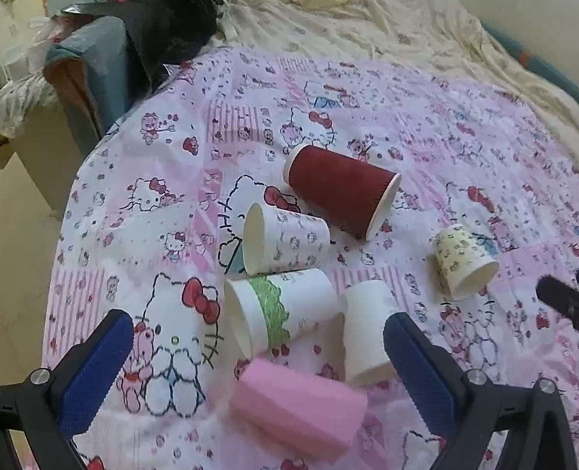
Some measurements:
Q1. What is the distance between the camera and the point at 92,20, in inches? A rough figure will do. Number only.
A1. 15

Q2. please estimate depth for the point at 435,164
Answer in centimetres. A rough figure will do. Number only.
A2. 45

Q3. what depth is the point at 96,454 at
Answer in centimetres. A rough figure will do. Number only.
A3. 17

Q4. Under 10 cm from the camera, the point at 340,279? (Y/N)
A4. N

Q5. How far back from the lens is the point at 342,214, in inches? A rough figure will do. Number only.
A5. 13

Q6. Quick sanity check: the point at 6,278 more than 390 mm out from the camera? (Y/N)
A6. Y

